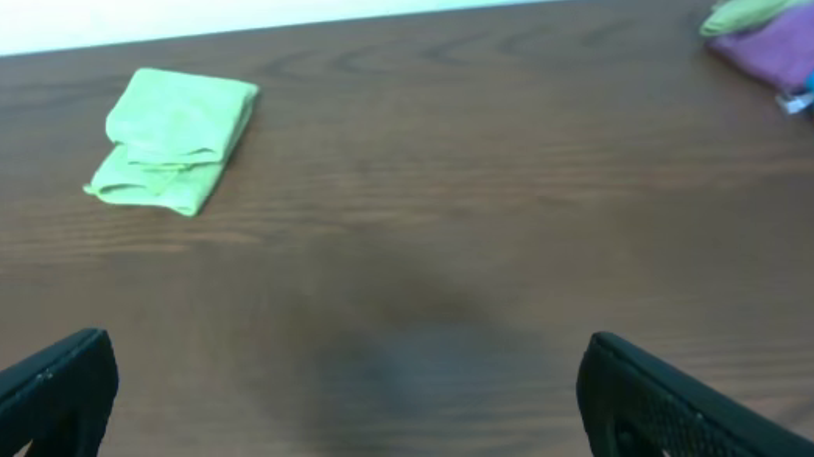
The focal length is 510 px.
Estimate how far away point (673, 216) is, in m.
0.424
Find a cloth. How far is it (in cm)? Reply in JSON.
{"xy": [780, 52], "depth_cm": 51.9}
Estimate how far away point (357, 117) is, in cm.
53.2
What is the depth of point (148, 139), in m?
0.471
